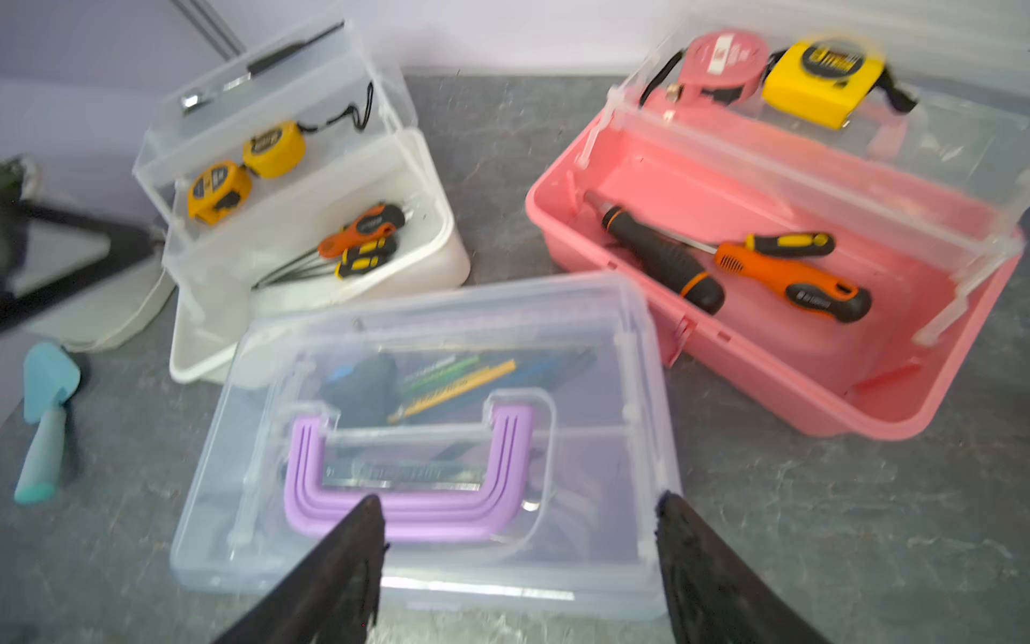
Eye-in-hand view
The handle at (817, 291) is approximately 0.03 meters in width.
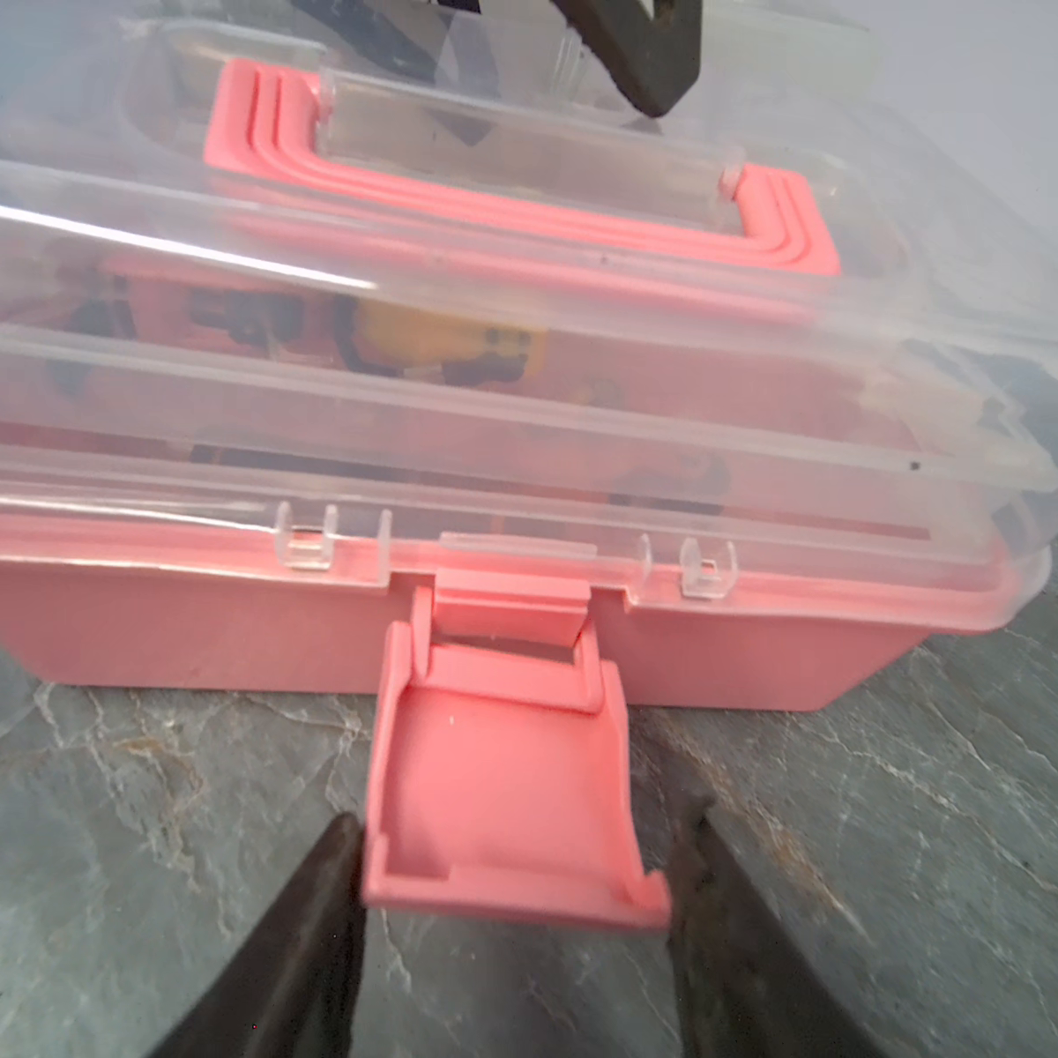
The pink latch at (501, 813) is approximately 0.04 meters in width.
